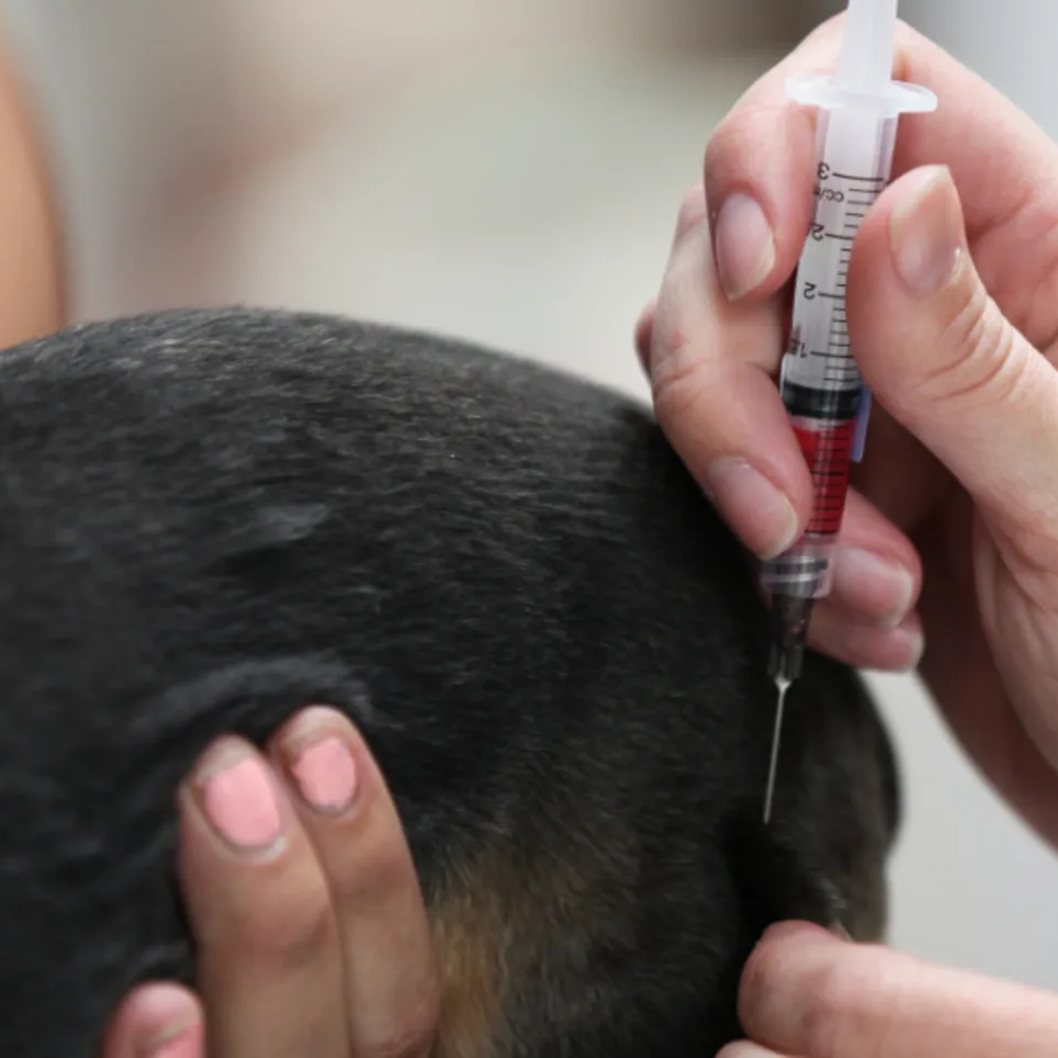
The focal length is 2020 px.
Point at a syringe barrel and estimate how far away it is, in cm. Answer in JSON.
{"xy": [828, 339], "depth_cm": 26.8}
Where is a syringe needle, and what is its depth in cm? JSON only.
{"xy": [774, 749], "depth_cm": 28.0}
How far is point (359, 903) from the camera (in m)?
0.24
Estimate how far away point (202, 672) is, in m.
0.23
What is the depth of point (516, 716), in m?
0.26
